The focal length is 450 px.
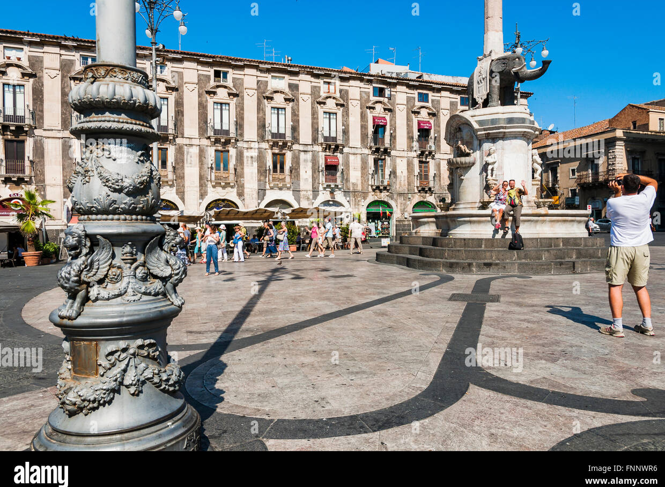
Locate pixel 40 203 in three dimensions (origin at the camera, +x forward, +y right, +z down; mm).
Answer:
(20880, -13497, -1834)

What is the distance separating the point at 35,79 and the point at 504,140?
1228 inches

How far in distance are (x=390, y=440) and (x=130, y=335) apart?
167 centimetres

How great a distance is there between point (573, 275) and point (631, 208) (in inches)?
256

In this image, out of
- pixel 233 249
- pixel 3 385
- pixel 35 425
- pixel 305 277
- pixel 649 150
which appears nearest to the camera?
pixel 35 425

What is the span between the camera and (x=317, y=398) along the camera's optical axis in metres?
3.50

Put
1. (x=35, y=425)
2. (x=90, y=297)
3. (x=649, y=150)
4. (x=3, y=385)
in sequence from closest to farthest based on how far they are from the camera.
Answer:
(x=90, y=297) < (x=35, y=425) < (x=3, y=385) < (x=649, y=150)

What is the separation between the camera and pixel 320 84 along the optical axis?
37.1 metres

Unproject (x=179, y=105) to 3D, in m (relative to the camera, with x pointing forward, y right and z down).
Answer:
(33.47, -11.33, -10.27)

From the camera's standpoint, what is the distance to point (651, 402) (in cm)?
330

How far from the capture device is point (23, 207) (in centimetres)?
2016

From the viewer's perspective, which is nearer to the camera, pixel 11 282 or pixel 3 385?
pixel 3 385

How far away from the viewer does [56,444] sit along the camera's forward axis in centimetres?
229

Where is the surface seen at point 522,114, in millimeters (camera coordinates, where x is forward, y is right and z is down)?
(14329, 6075, -4113)

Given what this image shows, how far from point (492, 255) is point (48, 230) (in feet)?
97.8

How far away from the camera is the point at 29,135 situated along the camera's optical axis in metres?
30.3

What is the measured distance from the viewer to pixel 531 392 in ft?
11.7

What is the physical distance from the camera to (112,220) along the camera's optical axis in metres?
2.47

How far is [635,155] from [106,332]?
57238 mm

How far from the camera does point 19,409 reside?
3.42 m

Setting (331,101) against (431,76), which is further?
(431,76)

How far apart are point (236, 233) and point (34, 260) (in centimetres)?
908

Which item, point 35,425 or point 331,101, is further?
point 331,101
